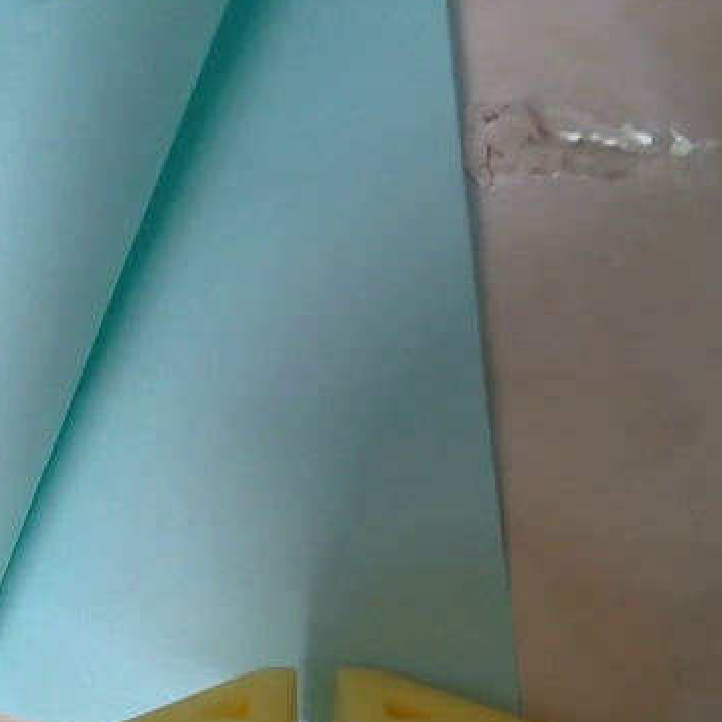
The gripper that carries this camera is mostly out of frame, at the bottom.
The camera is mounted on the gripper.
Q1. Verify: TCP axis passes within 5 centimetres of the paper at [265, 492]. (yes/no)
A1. Yes

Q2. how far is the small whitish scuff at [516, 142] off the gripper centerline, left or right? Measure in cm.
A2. 1.5 centimetres right

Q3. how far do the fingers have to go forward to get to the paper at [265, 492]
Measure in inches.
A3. 0.2 inches

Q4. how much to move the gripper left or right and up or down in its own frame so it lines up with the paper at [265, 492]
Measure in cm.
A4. 0.6 centimetres left, 2.6 centimetres up

